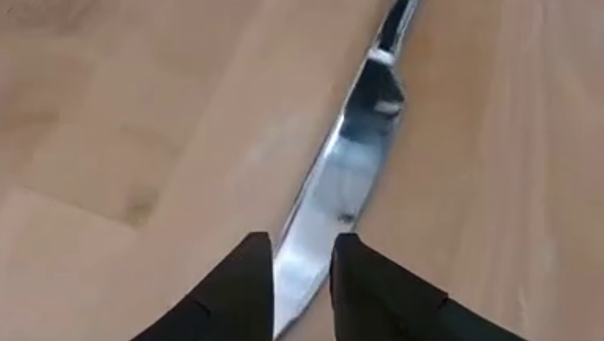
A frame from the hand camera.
Point (52, 54) appears at a camera distance of 19.3 cm.
Relative to the camera, point (22, 116) sits at a depth of 17.7 cm.
In this image, the depth of point (242, 326) is roughly 6.5 cm.
The distance from the camera to point (464, 172) exceeds that to point (276, 324) by 3.2 cm.
Measured point to point, point (22, 116) and point (259, 111) are 8.6 cm apart.
The camera sees point (259, 111) at a depth of 18.5 cm.
The distance between the camera and point (396, 131) comes out to 18.4 cm.
A string stretched from point (276, 324) to point (52, 54) would measure 13.6 cm.
